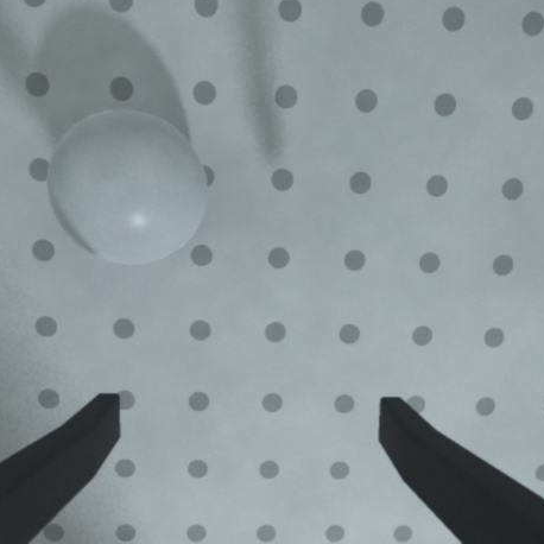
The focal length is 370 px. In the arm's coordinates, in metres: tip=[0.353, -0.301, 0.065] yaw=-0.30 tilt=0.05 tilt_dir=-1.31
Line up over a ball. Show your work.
Ball: at (126, 187)
Going straight down, the gripper lands at: (246, 330)
Gap right in the picture ≈ -0.038 m
Gap up in the picture ≈ 0.063 m
Picture right, in the arm's axes = (cos(yaw), sin(yaw)) = (cos(-0.30), sin(-0.30)) = (0.955, -0.296)
Picture up, in the arm's axes = (-sin(yaw), cos(yaw)) = (0.296, 0.955)
Move = gap right × picture right + gap up × picture up = -0.038 × (0.955, -0.296) + 0.063 × (0.296, 0.955) = (-0.018, 0.071) m
Target = tip + move = (0.353, -0.301) + (-0.018, 0.071) = (0.335, -0.230) m
Distance to move = √((-0.018)² + 0.071²) = 0.073 m
Already lined up (within 0.02 m)? 0.073 ≥ 0.02, so no
